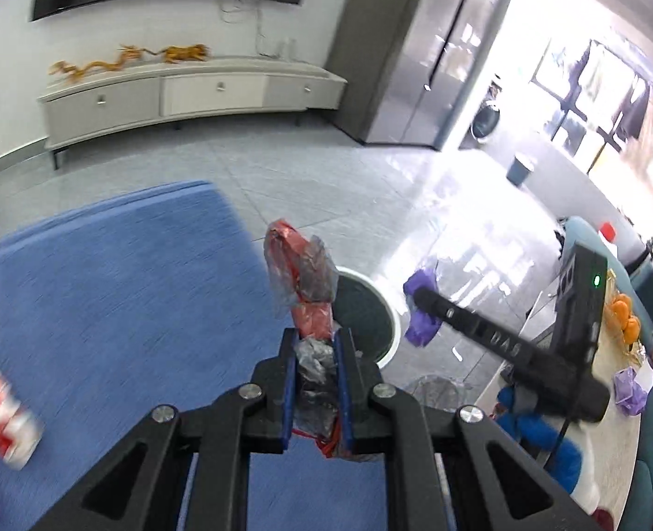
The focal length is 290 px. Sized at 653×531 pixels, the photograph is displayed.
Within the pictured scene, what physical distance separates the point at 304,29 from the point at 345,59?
1.193ft

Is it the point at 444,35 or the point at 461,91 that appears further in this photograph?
the point at 461,91

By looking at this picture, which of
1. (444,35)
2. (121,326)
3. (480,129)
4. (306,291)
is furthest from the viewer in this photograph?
(480,129)

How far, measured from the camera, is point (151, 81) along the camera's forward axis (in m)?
0.95

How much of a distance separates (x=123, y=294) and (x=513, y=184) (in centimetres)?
352.1

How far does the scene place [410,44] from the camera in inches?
49.94

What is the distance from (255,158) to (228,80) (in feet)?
1.58

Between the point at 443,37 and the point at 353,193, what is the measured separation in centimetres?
130.8

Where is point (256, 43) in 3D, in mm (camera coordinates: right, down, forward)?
(-422, -1375, 1331)

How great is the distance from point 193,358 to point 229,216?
0.613ft

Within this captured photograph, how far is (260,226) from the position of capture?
1038 mm

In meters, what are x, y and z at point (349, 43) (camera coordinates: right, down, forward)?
(0.174, -1.506, 1.508)

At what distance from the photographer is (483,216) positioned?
1733mm

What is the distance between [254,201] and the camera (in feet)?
3.67

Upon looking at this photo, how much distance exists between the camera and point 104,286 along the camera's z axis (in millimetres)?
224

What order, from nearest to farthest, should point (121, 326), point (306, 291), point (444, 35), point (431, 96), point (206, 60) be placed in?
point (306, 291)
point (121, 326)
point (206, 60)
point (444, 35)
point (431, 96)

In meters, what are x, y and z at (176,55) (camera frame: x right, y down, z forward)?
(-0.769, -1.088, 1.018)

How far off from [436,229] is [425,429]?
1473 millimetres

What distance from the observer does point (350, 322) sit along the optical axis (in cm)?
68.5

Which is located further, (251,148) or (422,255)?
(251,148)

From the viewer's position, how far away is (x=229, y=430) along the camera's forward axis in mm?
62

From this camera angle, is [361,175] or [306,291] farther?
[361,175]

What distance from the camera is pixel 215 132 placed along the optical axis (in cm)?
142.5
